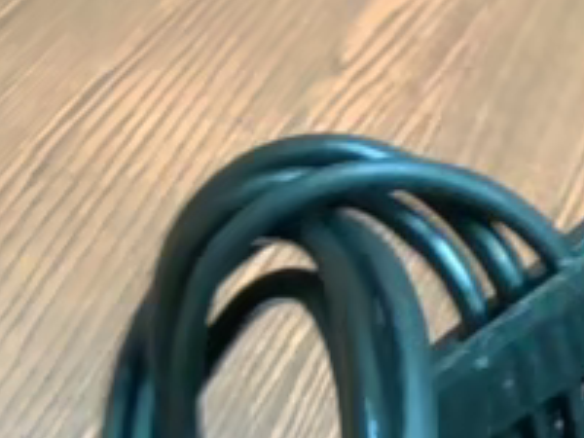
Query: What's the camera's distance to point (217, 112)? Report lengths in m. Round it. Return JSON.
Result: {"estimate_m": 0.58}
Query: Which is at a greater distance from the camera, point (27, 202) or point (36, 21)? Return JSON.
Result: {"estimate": "point (36, 21)"}
Query: I'd like the distance from the camera to point (147, 121). Report lengths in m. Round it. Return JSON.
Result: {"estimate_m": 0.57}
